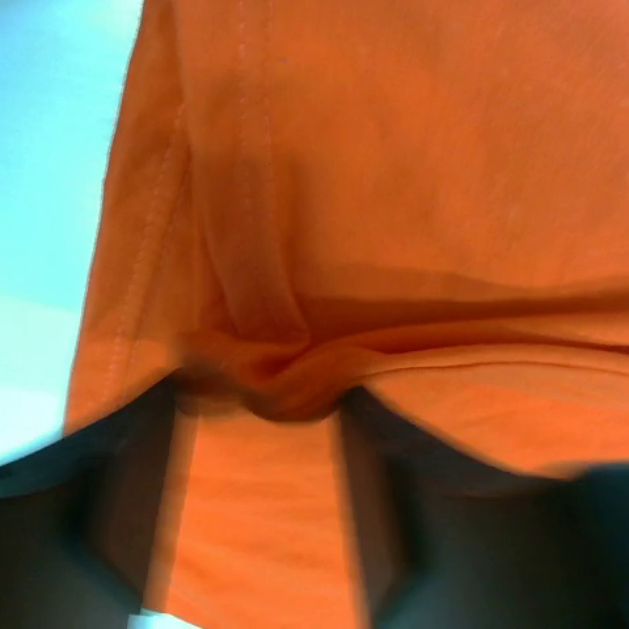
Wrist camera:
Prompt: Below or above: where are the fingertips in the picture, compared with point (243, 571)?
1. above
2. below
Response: 1.

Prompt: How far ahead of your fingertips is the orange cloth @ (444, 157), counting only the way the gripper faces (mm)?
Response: 24 mm

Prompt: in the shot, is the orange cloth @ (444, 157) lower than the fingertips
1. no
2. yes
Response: 1.

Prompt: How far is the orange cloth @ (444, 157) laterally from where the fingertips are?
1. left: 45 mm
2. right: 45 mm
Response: 2.

